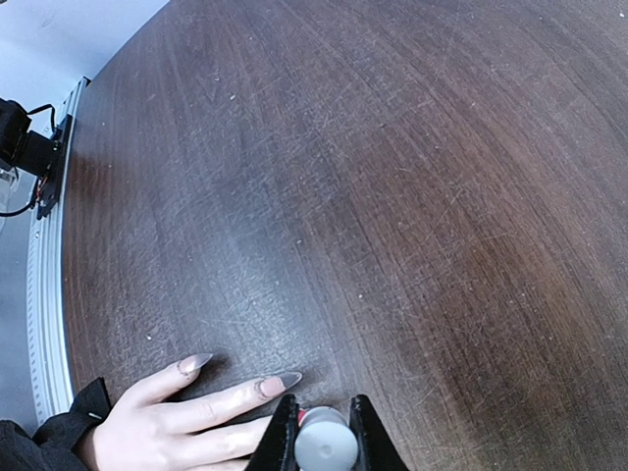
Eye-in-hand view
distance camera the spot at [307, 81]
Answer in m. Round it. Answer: Roughly 0.22 m.
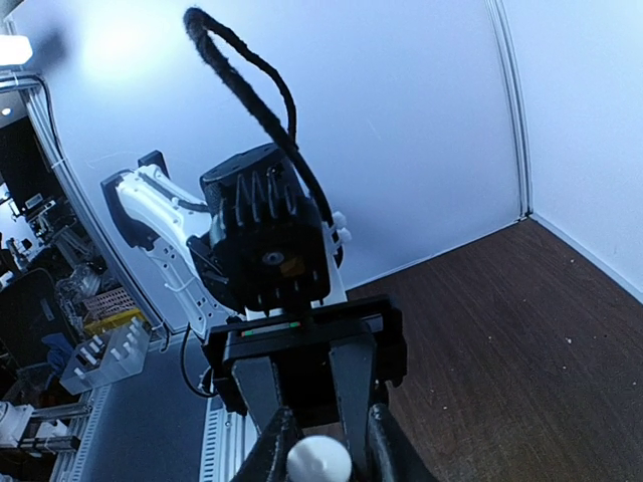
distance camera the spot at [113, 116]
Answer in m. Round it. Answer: Roughly 0.57 m.
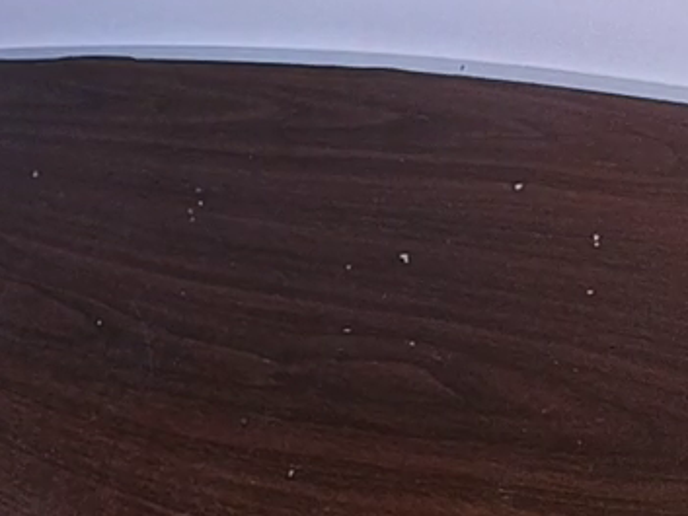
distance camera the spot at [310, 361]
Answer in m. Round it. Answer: Roughly 0.34 m.
